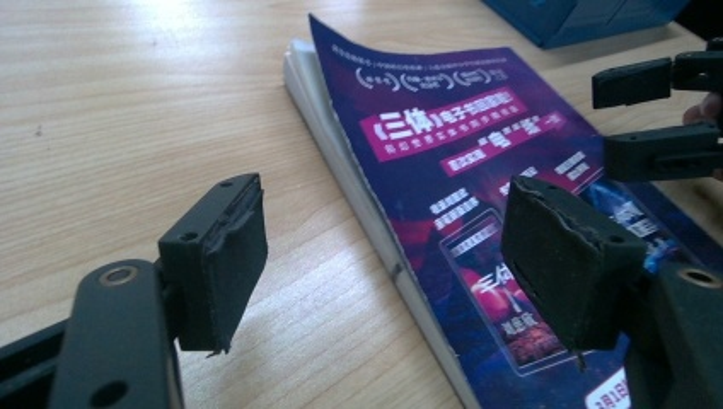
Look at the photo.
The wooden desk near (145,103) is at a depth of 17.8 centimetres.
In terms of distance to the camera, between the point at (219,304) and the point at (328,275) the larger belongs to the point at (328,275).
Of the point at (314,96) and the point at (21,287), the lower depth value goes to the point at (21,287).
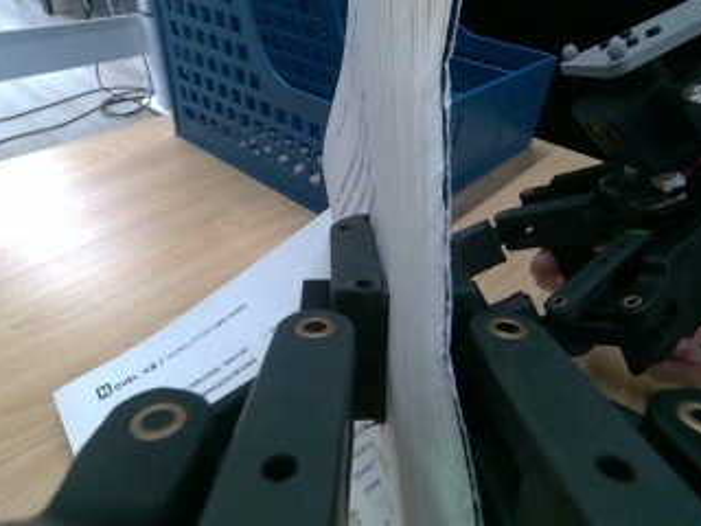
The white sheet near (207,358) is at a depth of 24.8 centimetres.
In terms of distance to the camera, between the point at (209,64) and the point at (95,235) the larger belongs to the point at (209,64).
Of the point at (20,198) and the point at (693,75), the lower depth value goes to the point at (693,75).
